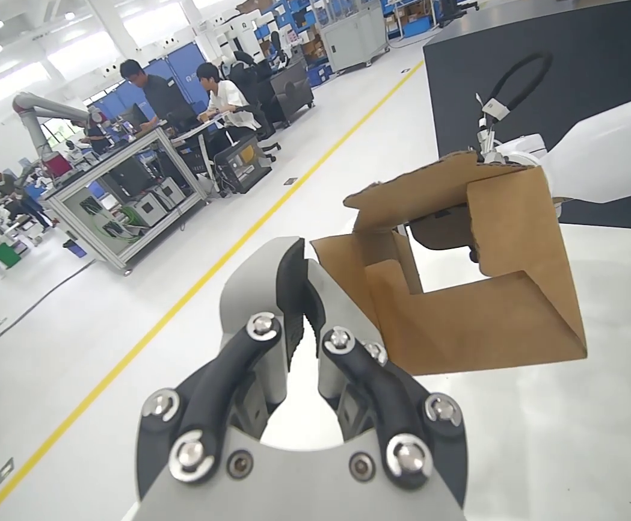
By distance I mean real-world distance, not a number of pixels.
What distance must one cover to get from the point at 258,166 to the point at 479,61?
8.477 ft

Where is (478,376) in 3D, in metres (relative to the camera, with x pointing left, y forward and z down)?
(-0.219, 0.386, 0.155)

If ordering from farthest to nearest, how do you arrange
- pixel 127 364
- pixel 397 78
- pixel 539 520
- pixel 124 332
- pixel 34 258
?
1. pixel 34 258
2. pixel 397 78
3. pixel 124 332
4. pixel 127 364
5. pixel 539 520

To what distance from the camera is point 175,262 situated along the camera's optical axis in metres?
2.448

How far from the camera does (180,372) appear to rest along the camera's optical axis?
151.3 cm

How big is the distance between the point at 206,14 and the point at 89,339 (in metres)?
7.598

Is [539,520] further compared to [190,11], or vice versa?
[190,11]

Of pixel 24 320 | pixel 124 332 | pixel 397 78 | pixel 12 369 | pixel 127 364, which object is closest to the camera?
pixel 127 364

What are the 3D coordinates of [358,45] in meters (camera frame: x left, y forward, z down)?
(-0.771, 5.106, -3.866)

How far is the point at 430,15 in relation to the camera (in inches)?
211.29

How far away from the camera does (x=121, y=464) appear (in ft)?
4.068

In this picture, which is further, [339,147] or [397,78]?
[397,78]

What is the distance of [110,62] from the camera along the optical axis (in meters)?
5.751

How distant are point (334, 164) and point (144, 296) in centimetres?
199.7

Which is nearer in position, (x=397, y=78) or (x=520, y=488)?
(x=520, y=488)

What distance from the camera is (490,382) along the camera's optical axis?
1.229 feet

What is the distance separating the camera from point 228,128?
3.111 meters

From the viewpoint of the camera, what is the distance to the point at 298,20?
6.553m

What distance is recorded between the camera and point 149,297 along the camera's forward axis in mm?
2190

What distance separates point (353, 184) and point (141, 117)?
2566 mm

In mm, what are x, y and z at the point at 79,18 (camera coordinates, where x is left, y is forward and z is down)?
(4934, 5314, -5074)

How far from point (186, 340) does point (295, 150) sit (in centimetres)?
250.6

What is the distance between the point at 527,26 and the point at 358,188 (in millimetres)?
1503
